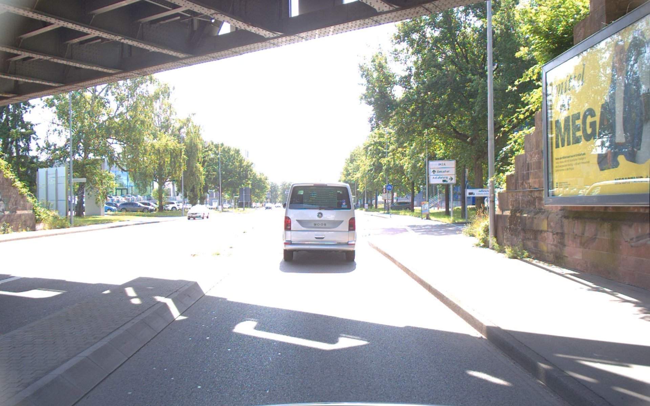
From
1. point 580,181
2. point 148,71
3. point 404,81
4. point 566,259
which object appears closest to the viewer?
point 580,181

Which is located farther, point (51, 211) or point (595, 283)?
point (51, 211)

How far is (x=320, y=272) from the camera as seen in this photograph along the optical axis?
474 inches

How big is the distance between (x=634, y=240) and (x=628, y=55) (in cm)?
275

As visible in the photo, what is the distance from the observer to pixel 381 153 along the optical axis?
2830 inches

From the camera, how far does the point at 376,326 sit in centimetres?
676

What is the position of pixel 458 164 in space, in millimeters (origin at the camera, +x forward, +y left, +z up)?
(40977, -9647, 2538)

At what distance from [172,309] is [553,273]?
7035 millimetres

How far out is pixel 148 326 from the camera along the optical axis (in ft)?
20.2

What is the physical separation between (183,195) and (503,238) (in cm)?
6848

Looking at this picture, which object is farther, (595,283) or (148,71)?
(148,71)

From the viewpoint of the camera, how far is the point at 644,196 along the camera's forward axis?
8114 millimetres

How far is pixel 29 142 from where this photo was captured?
1919 inches

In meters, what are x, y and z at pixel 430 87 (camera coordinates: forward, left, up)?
(31.97, -5.83, 6.27)

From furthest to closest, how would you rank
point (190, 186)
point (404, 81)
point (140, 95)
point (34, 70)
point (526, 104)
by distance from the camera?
point (190, 186) → point (140, 95) → point (404, 81) → point (34, 70) → point (526, 104)

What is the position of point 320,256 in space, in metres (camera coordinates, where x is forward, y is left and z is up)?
(12.79, 0.23, -1.28)

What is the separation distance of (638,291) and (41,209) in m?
33.1

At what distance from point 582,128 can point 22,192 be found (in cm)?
3035

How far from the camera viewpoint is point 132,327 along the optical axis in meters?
5.95

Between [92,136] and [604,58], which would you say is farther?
[92,136]

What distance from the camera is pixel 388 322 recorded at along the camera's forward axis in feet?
23.2

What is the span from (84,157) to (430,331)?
51335mm

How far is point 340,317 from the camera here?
24.0ft
